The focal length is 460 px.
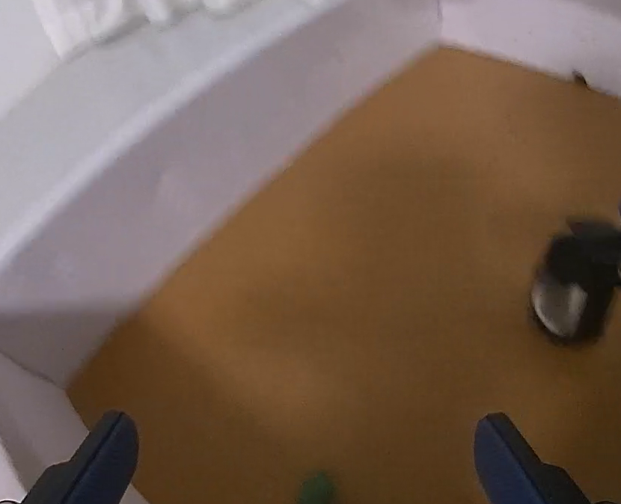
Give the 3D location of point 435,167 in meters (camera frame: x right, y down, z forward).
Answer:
(0.085, -0.058, 0.303)

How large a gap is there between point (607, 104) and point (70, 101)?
68.4 centimetres

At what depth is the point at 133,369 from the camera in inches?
9.64

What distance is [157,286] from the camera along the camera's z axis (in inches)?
11.07

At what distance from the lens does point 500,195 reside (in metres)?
0.275

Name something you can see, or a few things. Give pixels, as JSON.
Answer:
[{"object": "watch", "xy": [569, 291]}]

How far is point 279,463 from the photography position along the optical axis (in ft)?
0.642

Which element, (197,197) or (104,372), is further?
(197,197)

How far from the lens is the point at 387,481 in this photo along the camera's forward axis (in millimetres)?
180

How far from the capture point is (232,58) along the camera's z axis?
27.3cm

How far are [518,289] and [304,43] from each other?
8.49 inches

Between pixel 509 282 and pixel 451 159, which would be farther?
pixel 451 159

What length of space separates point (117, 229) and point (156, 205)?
0.029 metres

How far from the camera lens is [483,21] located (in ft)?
1.213

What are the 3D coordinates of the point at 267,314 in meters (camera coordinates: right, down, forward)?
(-0.024, 0.034, 0.252)

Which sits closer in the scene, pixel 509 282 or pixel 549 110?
pixel 509 282

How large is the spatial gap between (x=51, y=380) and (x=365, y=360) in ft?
0.603

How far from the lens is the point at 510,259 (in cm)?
24.3
